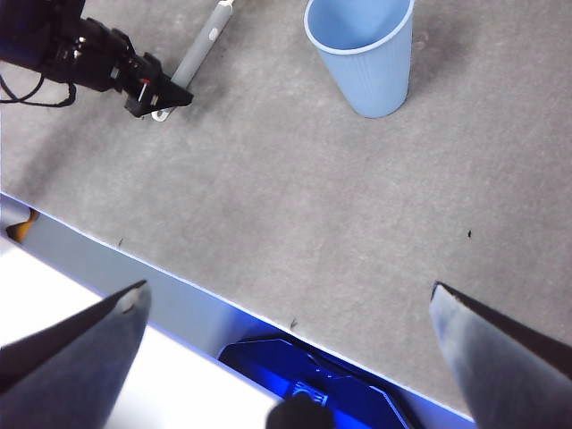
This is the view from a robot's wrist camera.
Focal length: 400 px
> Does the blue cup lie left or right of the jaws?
That's right.
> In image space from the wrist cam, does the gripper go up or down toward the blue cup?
Nudge it up.
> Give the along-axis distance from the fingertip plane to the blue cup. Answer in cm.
27.8 cm.
